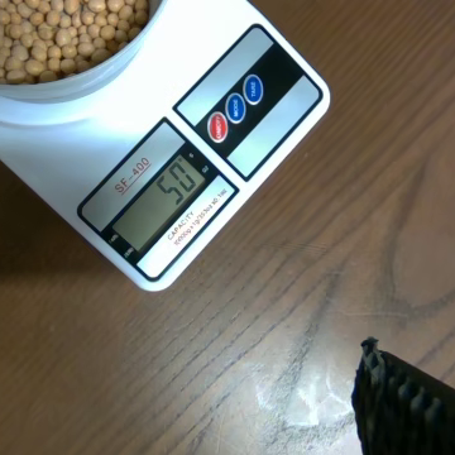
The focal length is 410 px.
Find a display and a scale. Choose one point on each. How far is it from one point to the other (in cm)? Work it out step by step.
Display: pixel (177, 185), depth ≈ 21.4 cm
Scale: pixel (145, 156), depth ≈ 21.2 cm
Difference in the image plane ≈ 2.2 cm
Depth difference = 21.4 − 21.2 = 0.2 cm
Straight-line distance = √(difference in the image plane² + depth difference²) = √(2.2² + 0.2²) = 2.2 cm
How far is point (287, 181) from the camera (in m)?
0.236
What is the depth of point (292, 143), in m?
0.225
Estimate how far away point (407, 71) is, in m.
0.247
